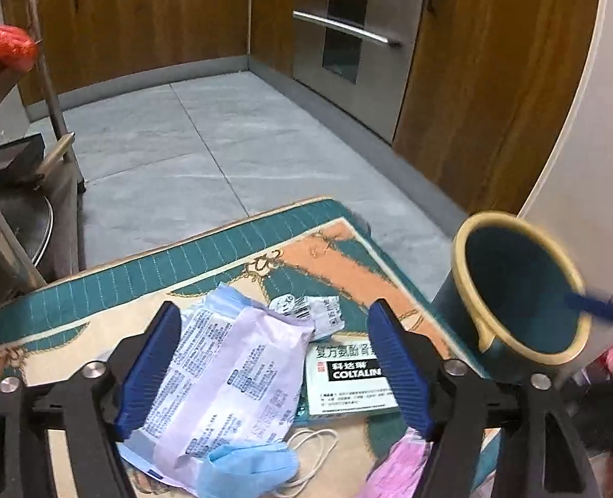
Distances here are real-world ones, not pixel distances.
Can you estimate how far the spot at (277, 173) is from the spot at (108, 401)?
Straight line: 85.9 cm.
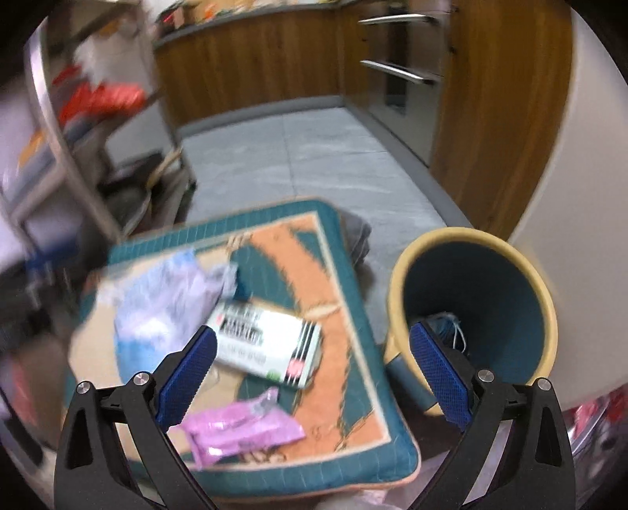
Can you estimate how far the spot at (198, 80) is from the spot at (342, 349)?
Straight line: 168.1 cm.
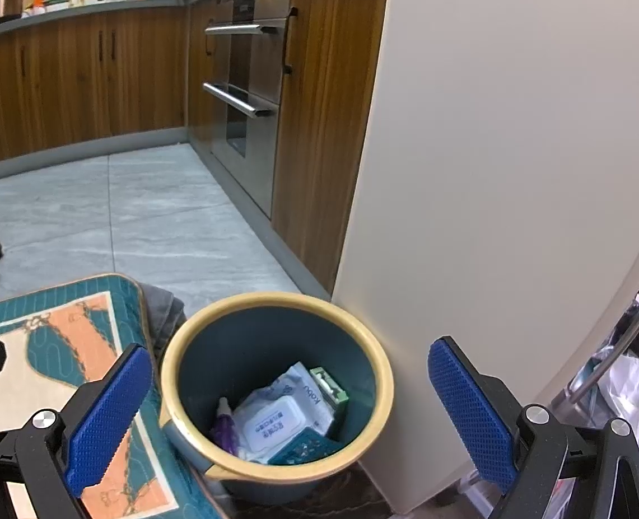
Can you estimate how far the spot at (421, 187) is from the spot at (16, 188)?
Straight line: 169.6 cm.
